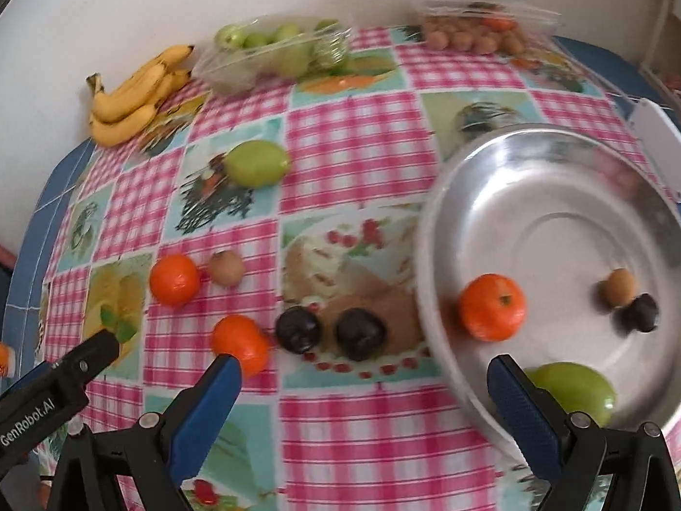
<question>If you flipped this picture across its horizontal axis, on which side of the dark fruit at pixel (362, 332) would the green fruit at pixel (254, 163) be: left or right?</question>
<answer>Left.</answer>
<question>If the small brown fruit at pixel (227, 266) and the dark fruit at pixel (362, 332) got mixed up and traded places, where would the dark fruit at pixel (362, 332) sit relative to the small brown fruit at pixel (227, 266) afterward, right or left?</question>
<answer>Left.</answer>
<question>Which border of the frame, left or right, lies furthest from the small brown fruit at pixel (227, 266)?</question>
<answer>Right.</answer>
